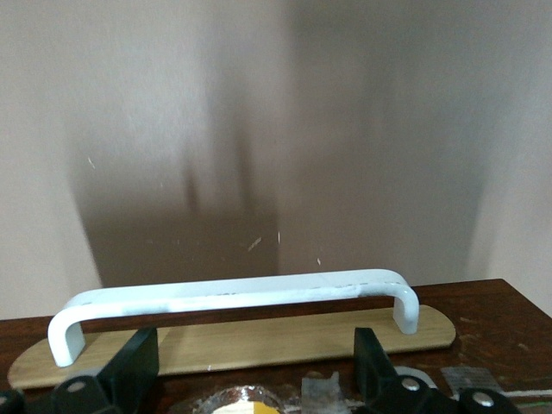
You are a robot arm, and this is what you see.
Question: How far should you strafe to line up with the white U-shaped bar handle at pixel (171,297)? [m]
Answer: left by 0.037

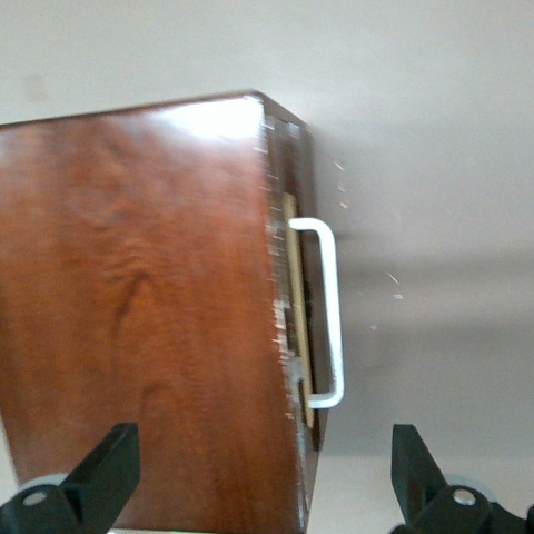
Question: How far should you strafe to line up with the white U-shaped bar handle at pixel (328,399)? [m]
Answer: right by 0.040

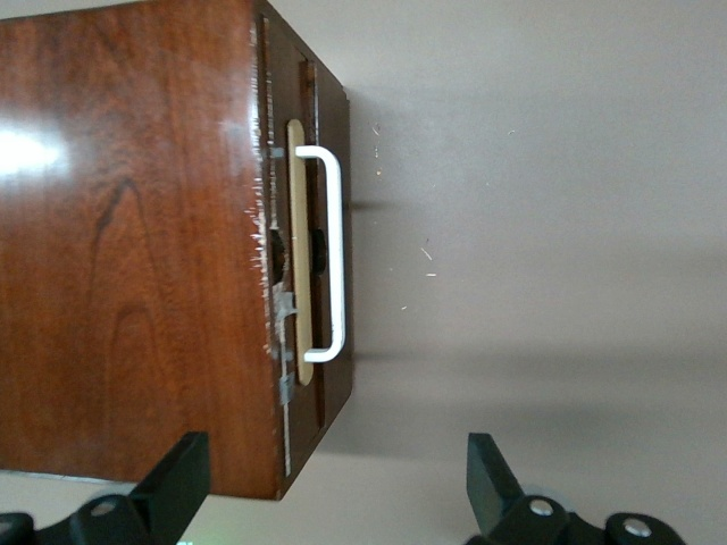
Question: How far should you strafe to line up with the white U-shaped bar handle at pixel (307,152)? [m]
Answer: left by 0.034

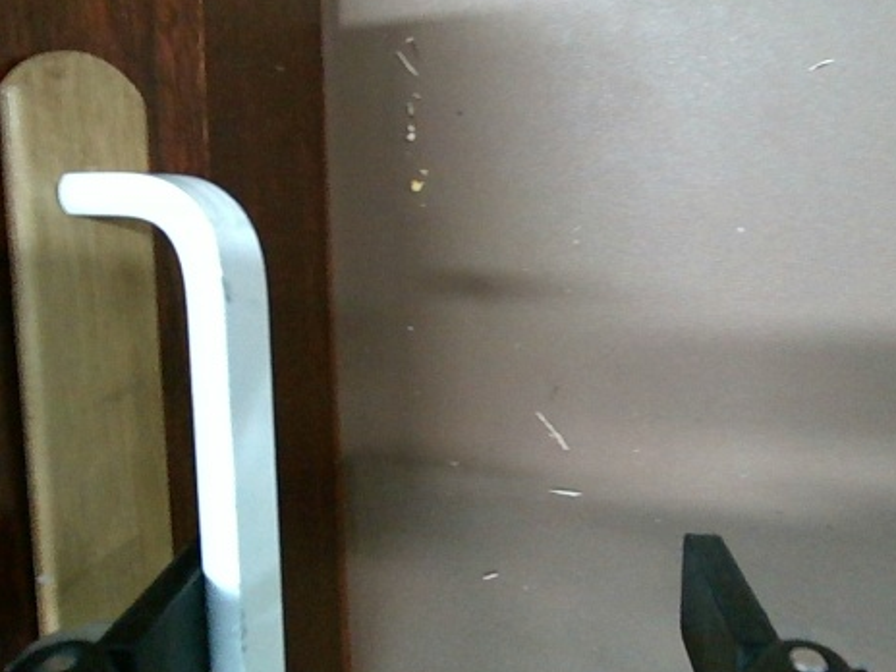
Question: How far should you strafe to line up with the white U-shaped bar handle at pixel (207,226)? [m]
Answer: left by 0.040

